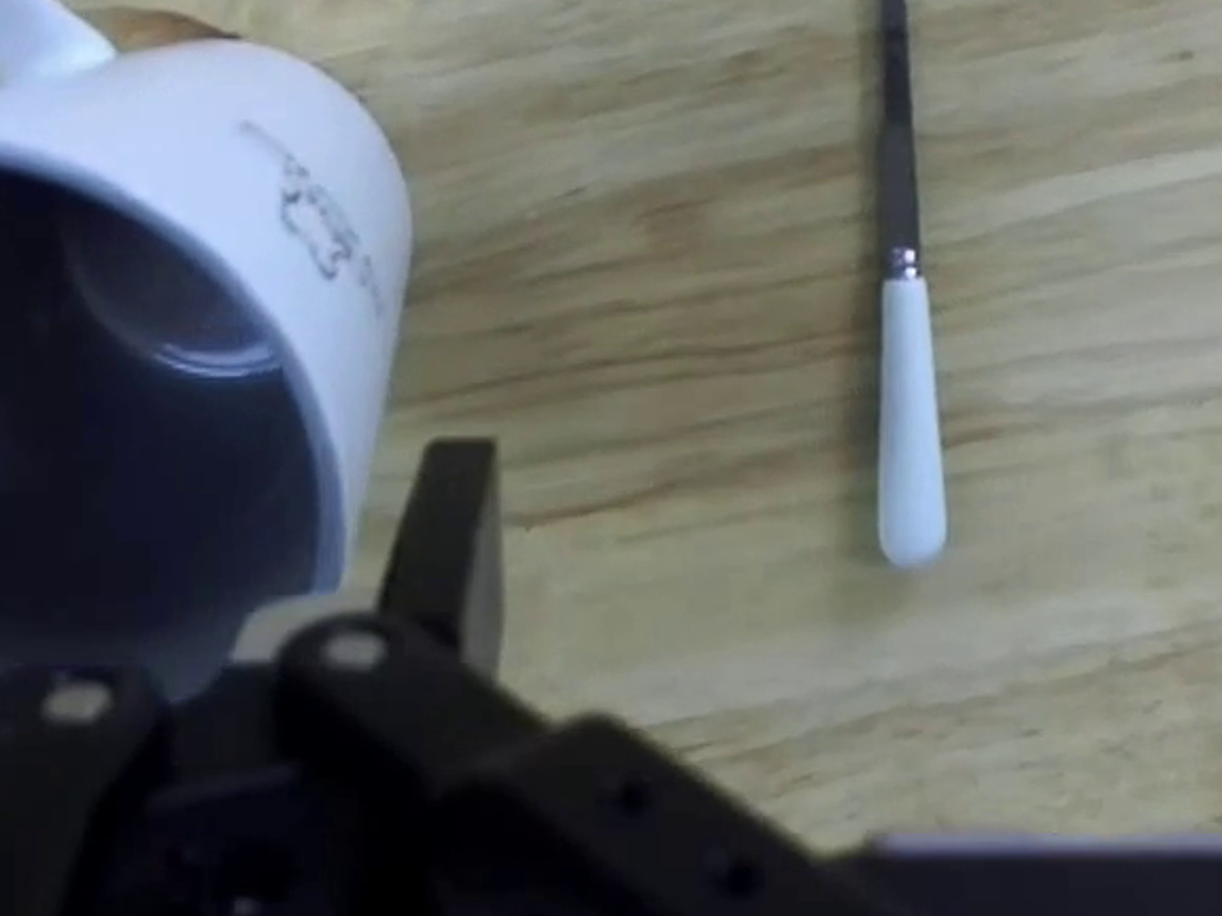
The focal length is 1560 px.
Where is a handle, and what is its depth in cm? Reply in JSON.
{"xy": [914, 468], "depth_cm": 30.6}
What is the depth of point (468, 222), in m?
0.30
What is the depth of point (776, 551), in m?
0.32
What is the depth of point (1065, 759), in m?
0.34
